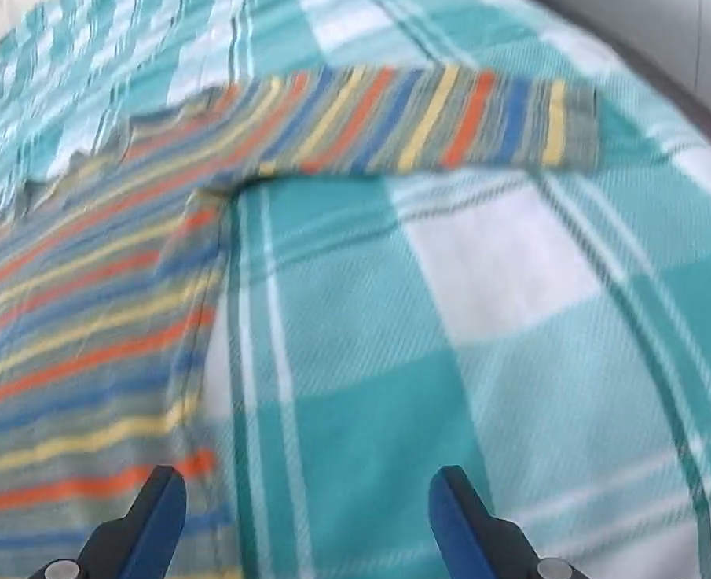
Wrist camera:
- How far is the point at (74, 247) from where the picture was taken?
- 33.6 centimeters
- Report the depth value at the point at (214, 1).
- 87.5 centimeters
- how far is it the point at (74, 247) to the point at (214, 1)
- 80.2 centimeters
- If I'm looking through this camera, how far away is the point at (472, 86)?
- 30.6 centimeters
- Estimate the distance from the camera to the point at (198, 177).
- 33.6 centimeters
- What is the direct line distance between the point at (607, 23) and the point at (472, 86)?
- 128.8 centimeters
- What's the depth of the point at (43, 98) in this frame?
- 88.5 centimeters
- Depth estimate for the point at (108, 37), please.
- 105.0 centimeters
